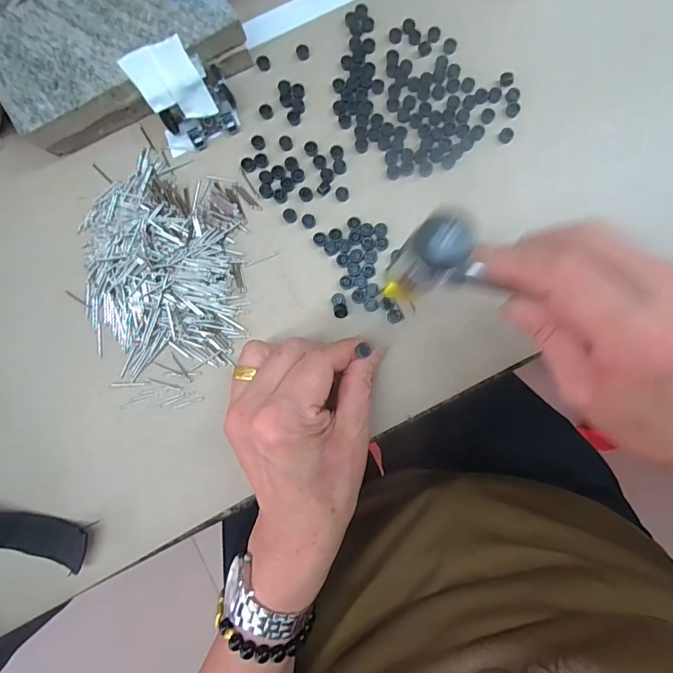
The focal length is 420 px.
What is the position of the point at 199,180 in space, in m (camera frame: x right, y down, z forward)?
(-0.091, -0.107, 0.291)

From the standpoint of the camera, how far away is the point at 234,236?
285mm

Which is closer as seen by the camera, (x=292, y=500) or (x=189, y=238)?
(x=292, y=500)

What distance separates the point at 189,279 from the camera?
281 millimetres

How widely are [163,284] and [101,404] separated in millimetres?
85

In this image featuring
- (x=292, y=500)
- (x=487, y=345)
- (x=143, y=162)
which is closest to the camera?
(x=292, y=500)

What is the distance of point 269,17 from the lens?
286 mm

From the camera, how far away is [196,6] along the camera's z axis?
259 millimetres

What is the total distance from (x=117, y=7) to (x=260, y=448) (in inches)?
11.01

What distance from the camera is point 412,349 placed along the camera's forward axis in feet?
0.894

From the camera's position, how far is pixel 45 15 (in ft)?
0.870

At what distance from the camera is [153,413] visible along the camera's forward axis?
0.281m

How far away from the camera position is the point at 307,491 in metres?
0.219

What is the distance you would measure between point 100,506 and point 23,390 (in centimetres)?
9.4

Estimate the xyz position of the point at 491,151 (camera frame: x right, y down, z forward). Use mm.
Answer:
(107, -126, 272)

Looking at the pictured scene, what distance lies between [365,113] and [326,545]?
269 mm

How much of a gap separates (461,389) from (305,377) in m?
0.107

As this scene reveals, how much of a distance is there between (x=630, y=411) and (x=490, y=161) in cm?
18.6

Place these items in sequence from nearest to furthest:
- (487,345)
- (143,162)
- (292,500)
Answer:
(292,500), (487,345), (143,162)

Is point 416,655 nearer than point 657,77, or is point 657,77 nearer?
point 416,655

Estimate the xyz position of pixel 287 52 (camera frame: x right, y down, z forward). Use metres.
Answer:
(-0.032, -0.199, 0.288)

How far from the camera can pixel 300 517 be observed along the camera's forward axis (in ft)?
0.734

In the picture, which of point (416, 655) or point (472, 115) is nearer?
point (416, 655)
